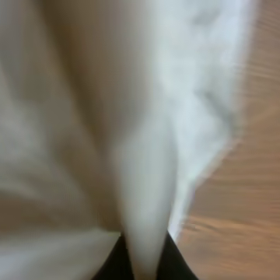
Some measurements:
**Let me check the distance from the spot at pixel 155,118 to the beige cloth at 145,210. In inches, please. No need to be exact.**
3 in

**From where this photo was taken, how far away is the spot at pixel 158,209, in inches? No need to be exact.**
9 in

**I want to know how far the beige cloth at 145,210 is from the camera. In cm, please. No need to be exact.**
24 cm

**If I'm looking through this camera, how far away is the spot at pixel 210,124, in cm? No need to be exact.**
22 cm

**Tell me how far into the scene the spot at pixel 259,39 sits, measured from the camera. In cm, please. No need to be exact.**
21 cm

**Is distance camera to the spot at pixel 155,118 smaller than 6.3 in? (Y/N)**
N

